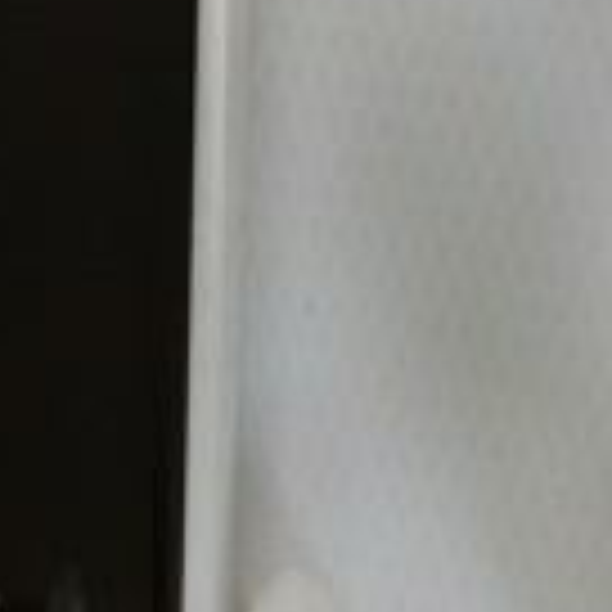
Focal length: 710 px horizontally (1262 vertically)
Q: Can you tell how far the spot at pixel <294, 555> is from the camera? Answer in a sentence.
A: The distance between the lens and the spot at pixel <294, 555> is 7.8 inches.
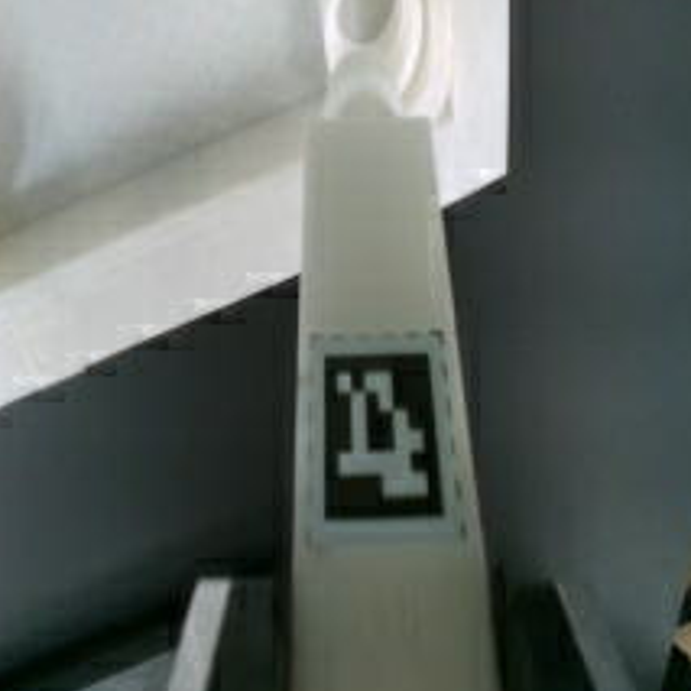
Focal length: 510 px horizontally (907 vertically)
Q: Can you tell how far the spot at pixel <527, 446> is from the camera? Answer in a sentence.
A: The distance between the lens and the spot at pixel <527, 446> is 12.0 inches.
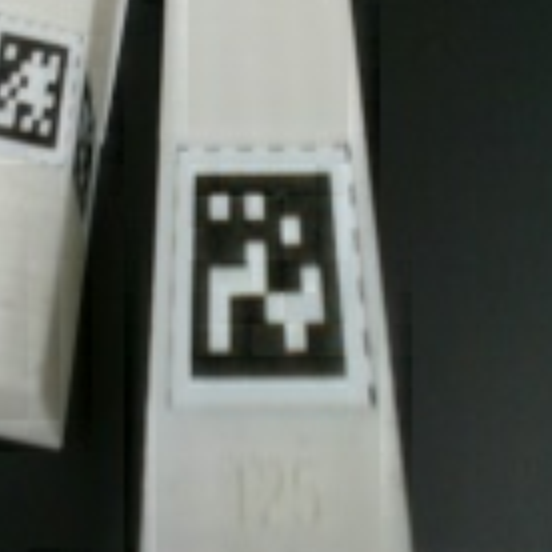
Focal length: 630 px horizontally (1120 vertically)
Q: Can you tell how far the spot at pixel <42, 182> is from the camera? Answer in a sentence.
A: The distance between the lens and the spot at pixel <42, 182> is 6.4 inches.
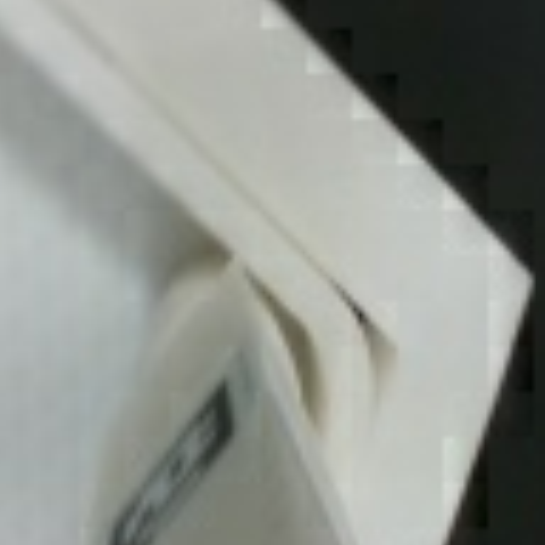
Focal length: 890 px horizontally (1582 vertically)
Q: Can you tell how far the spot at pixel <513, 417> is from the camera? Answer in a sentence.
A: The distance between the lens and the spot at pixel <513, 417> is 8.3 inches.
